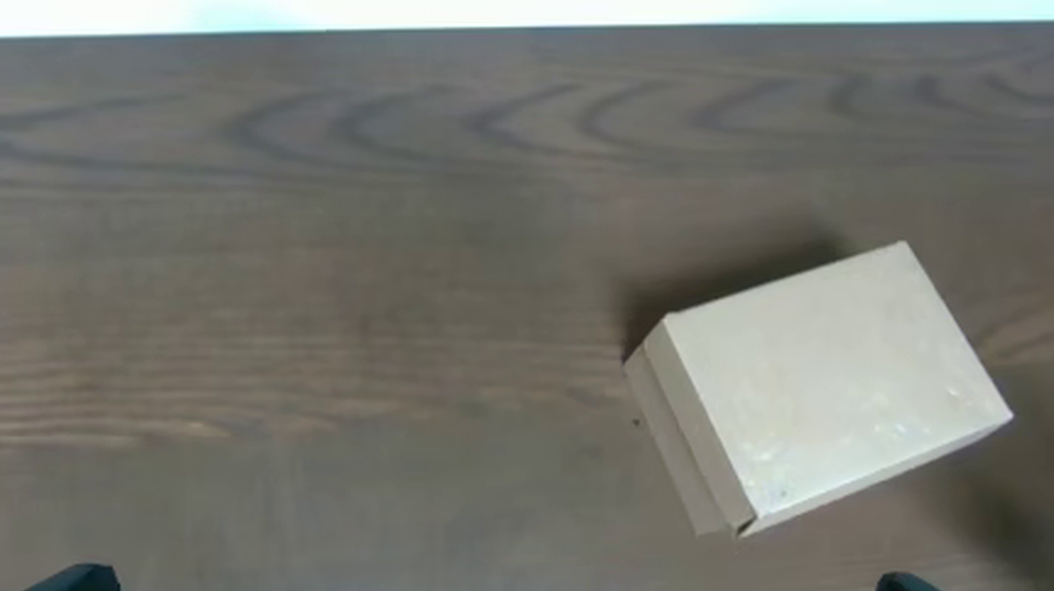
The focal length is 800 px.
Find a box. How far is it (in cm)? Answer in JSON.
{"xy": [812, 386], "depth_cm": 50.9}
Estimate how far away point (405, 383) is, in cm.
58.7
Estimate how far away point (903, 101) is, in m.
0.754
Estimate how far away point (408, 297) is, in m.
0.614
